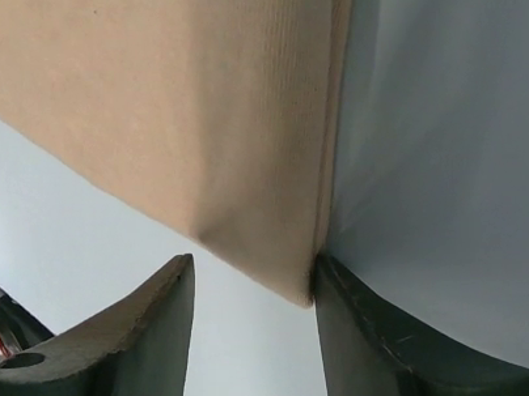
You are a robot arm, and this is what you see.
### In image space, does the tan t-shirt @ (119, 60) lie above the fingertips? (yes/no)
Yes.

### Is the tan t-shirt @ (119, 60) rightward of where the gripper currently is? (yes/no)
No.

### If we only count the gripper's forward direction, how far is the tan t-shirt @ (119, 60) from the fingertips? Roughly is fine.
5 cm.

